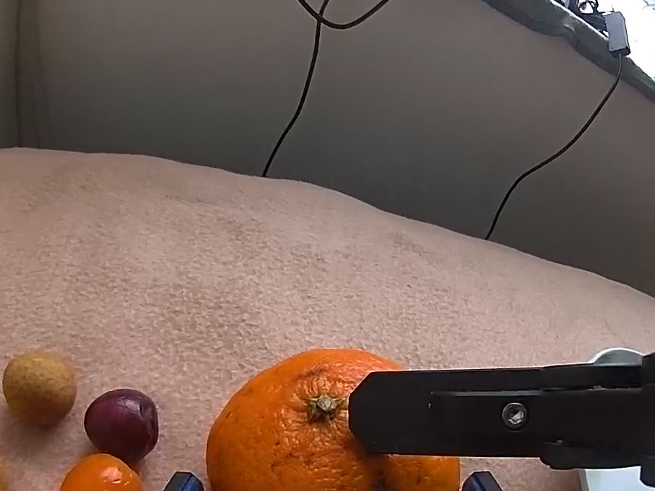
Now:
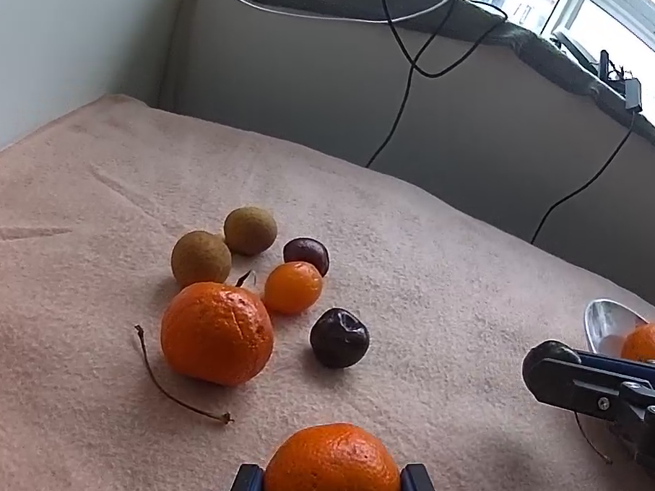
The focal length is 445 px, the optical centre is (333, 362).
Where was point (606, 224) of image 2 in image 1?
[586, 191]
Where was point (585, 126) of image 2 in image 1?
[558, 75]
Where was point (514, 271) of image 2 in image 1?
[473, 314]
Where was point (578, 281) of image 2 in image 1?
[559, 293]
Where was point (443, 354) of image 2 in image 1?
out of view
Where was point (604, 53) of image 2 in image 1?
out of view
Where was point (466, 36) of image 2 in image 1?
out of view
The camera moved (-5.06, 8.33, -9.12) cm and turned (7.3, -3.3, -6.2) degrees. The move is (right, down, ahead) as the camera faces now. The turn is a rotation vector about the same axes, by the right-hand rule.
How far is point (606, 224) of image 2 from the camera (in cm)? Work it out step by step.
Same point in image 1: (586, 191)
Lens distortion: too large to triangulate
Estimated depth: about 49.8 cm
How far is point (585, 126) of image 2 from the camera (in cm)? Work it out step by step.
Same point in image 1: (558, 75)
Lens distortion: too large to triangulate
Estimated depth: about 41.5 cm
